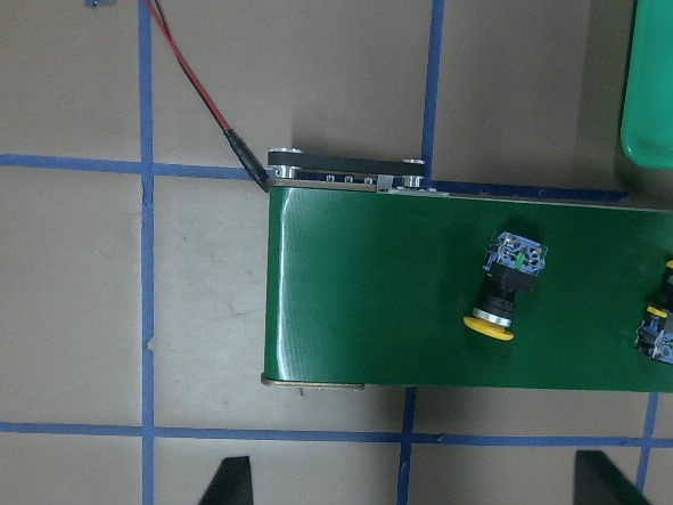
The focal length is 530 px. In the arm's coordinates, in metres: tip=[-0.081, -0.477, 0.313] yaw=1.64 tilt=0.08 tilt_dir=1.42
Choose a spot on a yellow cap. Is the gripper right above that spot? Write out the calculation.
Yellow cap: at (476, 324)
Going straight down, the gripper lands at: (361, 309)
Gap right in the image ≈ 0.085 m
Gap up in the image ≈ -0.011 m
Image right, in the arm's axes = (cos(yaw), sin(yaw)) = (cos(1.64), sin(1.64)) = (-0.069, 0.998)
Image up, in the arm's axes = (-sin(yaw), cos(yaw)) = (-0.998, -0.069)
Move = gap right * image right + gap up * image up = 0.085 * (-0.069, 0.998) + (-0.011) * (-0.998, -0.069) = (0.005, 0.086) m
Target = tip + move = (-0.081, -0.477) + (0.005, 0.086) = (-0.076, -0.391) m
Length of the move = sqrt(0.005^2 + 0.086^2) = 0.086 m
Lined up (within 0.02 m)? 0.086 >= 0.02, so no
